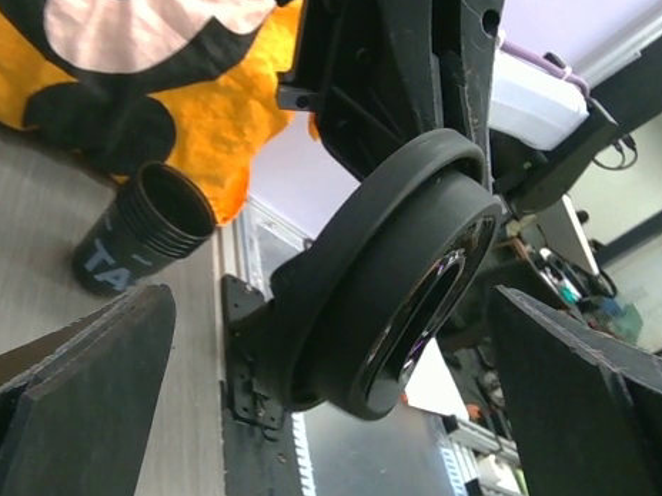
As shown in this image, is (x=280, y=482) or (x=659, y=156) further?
(x=659, y=156)

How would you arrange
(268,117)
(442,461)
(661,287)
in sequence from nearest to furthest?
(268,117)
(442,461)
(661,287)

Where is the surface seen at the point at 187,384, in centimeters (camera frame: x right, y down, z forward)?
(-14.2, 13.5, 56.5)

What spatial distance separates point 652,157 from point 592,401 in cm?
481.5

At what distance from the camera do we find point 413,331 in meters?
0.155

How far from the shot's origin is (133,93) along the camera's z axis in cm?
54.8

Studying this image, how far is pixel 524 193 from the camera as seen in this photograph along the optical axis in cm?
50.8

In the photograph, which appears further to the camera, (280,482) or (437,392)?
(437,392)

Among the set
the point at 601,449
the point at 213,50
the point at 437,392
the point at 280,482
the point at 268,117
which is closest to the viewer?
the point at 601,449

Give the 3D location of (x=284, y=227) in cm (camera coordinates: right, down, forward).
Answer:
(-7.7, -3.5, 94.0)

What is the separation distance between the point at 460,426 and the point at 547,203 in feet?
1.821

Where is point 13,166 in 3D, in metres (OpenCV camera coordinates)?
(-0.312, -0.081, 0.549)

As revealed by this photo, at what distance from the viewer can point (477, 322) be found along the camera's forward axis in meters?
2.659

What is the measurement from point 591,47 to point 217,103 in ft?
1.937

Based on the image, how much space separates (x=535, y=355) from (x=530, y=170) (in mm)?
425

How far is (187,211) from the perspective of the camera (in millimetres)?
541

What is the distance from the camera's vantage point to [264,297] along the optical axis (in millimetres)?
767

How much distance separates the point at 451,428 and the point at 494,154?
596mm

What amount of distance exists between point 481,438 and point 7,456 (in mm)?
1024

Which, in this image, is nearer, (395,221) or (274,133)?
(395,221)

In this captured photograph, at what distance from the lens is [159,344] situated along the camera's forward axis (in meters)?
0.137

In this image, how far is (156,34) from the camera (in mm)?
523

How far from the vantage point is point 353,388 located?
127mm
